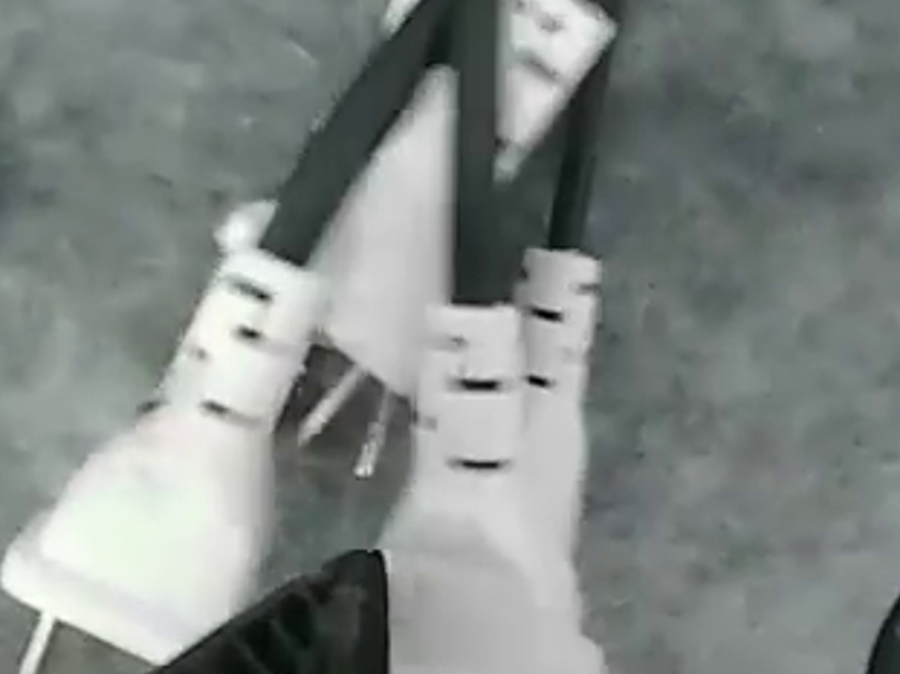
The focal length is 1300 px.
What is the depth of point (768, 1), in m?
0.149
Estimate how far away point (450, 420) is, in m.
0.120
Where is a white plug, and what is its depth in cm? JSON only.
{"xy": [149, 548], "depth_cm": 12.0}
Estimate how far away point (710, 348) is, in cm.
15.7
